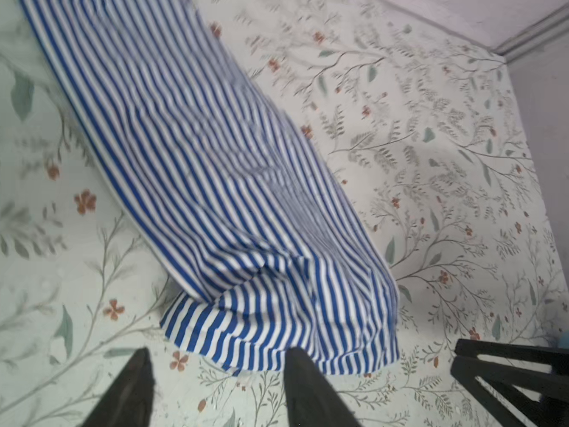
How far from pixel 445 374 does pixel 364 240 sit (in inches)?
6.71

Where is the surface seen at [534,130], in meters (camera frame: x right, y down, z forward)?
(0.475, -0.154, 0.673)

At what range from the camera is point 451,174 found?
470 mm

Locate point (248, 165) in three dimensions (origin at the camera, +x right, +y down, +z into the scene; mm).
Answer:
(-38, -44, 277)

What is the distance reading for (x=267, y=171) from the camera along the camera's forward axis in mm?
289

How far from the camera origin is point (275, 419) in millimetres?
250

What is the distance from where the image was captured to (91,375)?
179 mm

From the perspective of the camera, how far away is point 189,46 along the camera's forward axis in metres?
0.271

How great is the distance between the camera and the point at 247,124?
11.35 inches

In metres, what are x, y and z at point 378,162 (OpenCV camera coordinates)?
(0.112, -0.061, 0.390)

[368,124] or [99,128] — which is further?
[368,124]

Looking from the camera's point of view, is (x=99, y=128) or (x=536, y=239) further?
(x=536, y=239)

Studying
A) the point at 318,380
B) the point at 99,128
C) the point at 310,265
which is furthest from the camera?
the point at 310,265

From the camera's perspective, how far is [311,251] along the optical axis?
272mm

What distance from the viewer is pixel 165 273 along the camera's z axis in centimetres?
21.9

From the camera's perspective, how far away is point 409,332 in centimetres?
35.7

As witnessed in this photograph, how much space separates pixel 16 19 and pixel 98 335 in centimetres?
24.6

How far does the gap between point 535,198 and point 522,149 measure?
0.085 meters

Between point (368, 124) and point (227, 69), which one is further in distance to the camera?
point (368, 124)

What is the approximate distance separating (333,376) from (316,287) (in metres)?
0.086

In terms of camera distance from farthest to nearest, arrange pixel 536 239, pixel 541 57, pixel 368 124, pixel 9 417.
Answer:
pixel 541 57 > pixel 536 239 > pixel 368 124 > pixel 9 417

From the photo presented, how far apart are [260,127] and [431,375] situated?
315 millimetres

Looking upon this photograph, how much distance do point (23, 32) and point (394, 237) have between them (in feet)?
1.372
